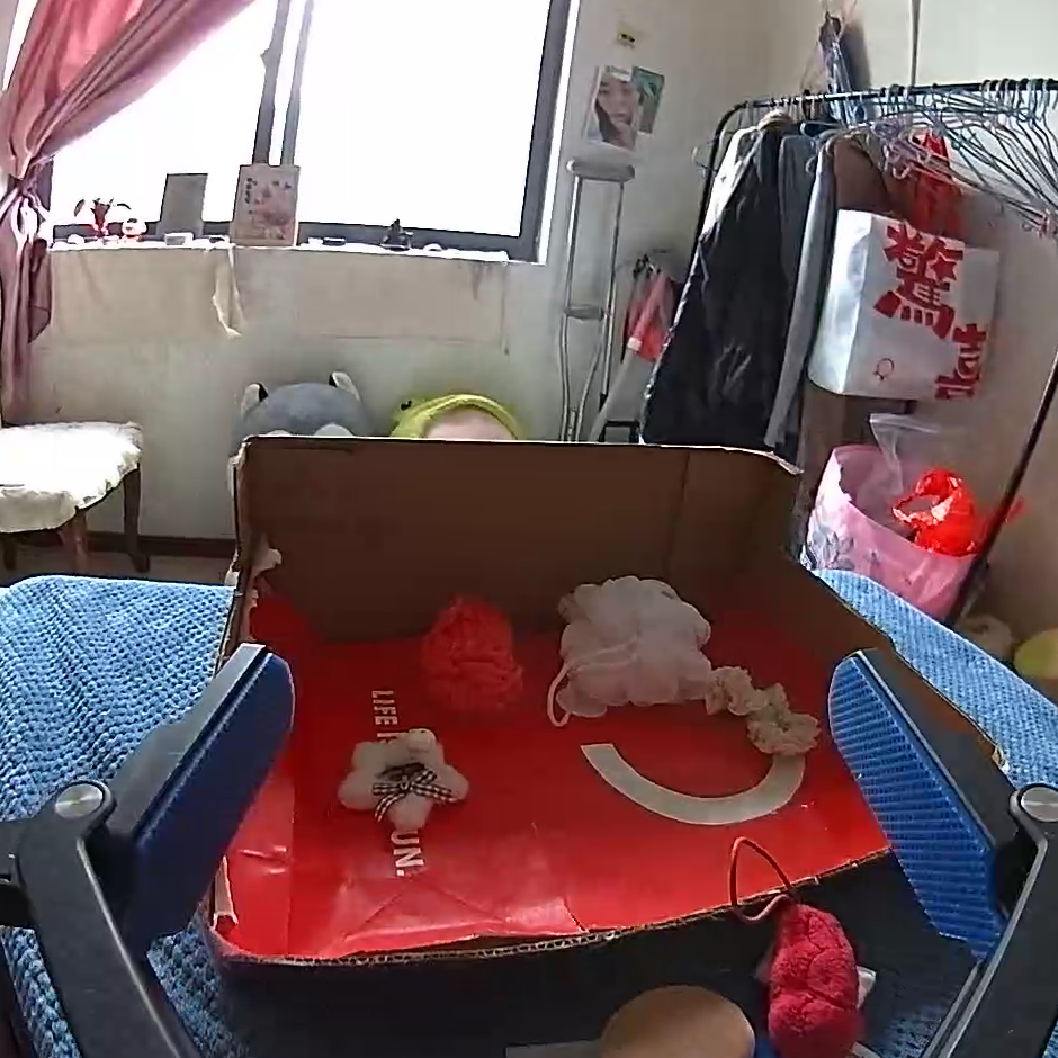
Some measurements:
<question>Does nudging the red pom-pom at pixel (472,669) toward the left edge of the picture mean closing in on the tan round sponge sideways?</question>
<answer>no</answer>
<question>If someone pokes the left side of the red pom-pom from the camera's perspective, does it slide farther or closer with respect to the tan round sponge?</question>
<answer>closer</answer>
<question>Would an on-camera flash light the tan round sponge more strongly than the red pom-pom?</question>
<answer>yes</answer>
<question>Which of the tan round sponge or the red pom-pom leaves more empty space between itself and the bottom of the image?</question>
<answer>the red pom-pom</answer>
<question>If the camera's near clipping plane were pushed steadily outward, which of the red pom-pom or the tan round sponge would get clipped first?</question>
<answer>the tan round sponge</answer>
